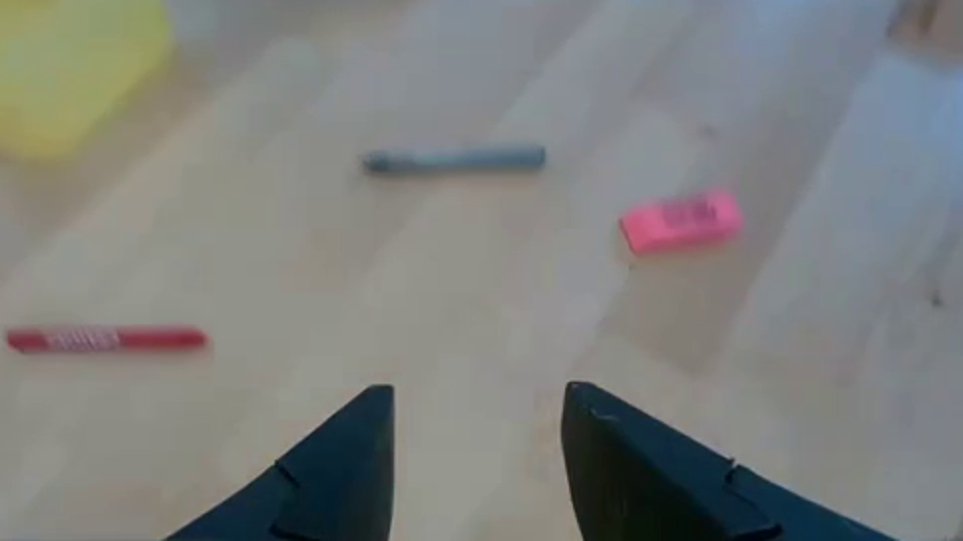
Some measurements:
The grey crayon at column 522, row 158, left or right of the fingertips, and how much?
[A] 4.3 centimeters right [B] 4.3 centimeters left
A
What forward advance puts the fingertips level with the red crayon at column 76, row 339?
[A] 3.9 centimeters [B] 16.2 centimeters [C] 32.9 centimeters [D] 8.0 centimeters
B
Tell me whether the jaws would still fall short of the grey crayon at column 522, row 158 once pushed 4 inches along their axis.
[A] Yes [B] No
A
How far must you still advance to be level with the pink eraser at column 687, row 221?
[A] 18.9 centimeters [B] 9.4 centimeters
A
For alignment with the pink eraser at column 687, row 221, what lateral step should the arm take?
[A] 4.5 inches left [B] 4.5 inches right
B
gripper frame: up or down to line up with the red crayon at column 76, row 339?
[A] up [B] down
B
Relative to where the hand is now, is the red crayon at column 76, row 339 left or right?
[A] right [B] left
B
